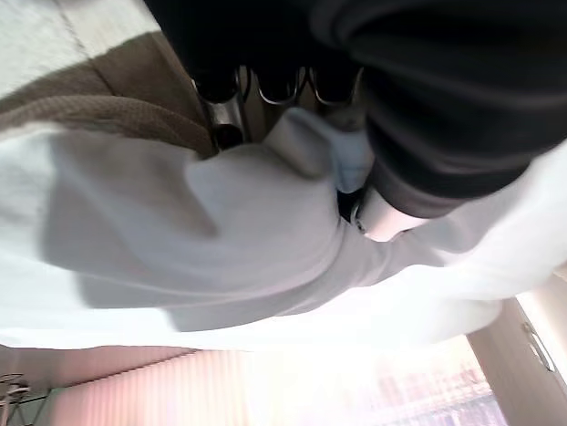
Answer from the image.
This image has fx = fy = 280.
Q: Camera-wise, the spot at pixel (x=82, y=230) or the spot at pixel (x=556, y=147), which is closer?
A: the spot at pixel (x=556, y=147)
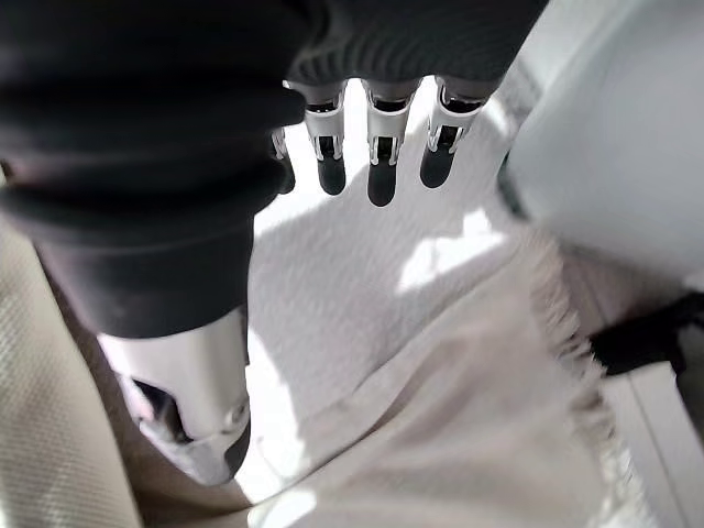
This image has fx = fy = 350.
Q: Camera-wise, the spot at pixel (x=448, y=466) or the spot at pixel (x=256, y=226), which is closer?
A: the spot at pixel (x=256, y=226)
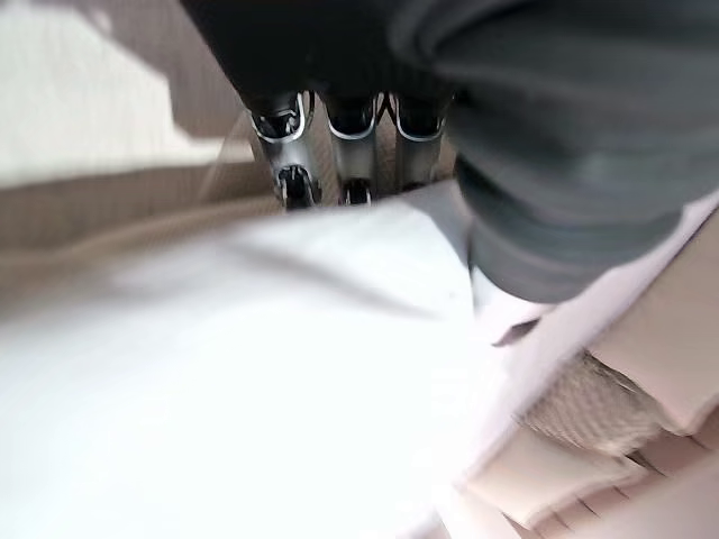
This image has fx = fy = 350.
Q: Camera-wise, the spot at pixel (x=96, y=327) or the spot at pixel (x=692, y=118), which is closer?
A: the spot at pixel (x=692, y=118)
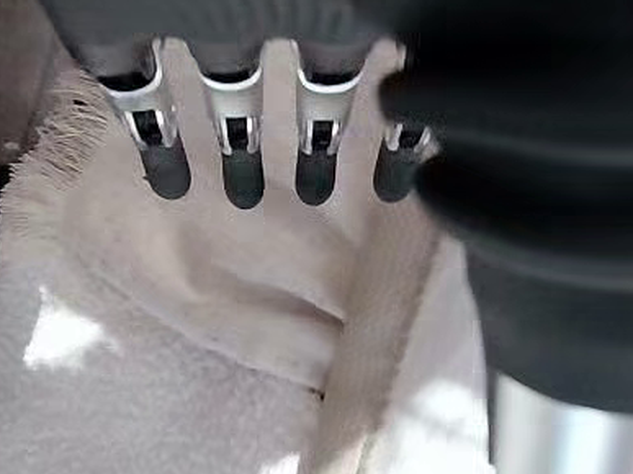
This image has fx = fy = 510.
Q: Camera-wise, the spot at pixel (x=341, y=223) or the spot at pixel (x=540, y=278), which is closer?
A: the spot at pixel (x=540, y=278)
